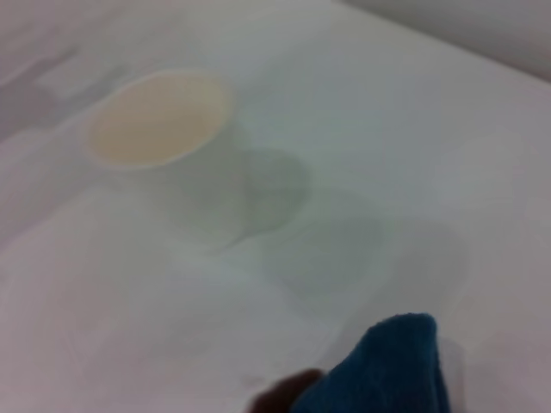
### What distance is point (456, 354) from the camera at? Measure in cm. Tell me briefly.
Roughly 25.4 centimetres.

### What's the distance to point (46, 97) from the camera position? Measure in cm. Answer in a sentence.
It's about 43.6 centimetres away.

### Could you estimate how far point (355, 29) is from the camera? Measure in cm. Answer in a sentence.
It's 41.6 centimetres away.

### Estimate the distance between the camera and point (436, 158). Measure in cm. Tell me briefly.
Estimated at 32.8 centimetres.

